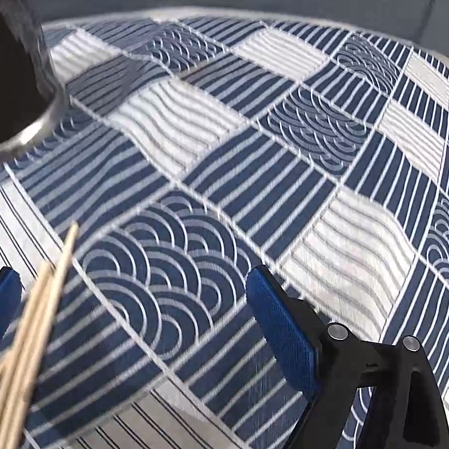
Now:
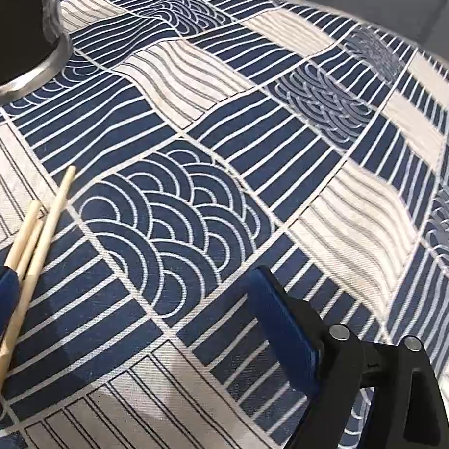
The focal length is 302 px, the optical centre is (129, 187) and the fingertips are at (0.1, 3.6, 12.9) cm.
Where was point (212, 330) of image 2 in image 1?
[206, 368]
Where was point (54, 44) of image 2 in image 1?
[50, 99]
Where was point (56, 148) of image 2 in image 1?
[59, 203]
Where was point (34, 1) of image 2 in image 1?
[23, 63]
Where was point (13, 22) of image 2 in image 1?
[7, 85]
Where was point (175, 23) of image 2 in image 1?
[166, 61]
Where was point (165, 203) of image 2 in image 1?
[161, 254]
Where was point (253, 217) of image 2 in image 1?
[244, 259]
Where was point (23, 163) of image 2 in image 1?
[30, 221]
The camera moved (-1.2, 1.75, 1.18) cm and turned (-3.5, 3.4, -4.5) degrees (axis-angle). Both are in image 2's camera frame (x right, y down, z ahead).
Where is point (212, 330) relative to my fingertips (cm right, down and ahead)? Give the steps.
Match in image 1: (206, 368)
Lens distortion: significant, but it mostly cancels in the depth
With the camera's turn undone = (206, 368) rotated by (3.5, -3.4, 4.5) degrees = (172, 346)
Shift in x = 172 - 212 = -40 px
Pixels from centre = 172 - 129 = 43 px
Depth = (focal length * move right - pixels from centre * move ahead) / shift = (302 * (-1.2) - 43 * 1.18) / (-40) = (-362.4 - 50.74) / (-40) = -413.14 / (-40) = 10.3 cm
Right of the camera: about 3.2 cm
Down from the camera: about 5.4 cm
From the fingertips = (right, down, depth) - fingertips = (3.2, 5.4, 10.3) - (0.1, 3.6, 12.9) = (3.1, 1.8, -2.6) cm
Would closing now pinch that exact spot? maybe
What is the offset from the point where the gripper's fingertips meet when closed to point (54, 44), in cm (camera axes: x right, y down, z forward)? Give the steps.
Match in image 1: (50, 99)
Lens distortion: too large to triangulate
Depth by eye: about 19.5 cm
Right of the camera: about -5.4 cm
Down from the camera: about -10.3 cm
From the fingertips = (right, down, depth) - fingertips = (-5.4, -10.3, 19.5) - (0.1, 3.6, 12.9) = (-5.5, -13.9, 6.6) cm
Would closing now pinch that exact spot? no
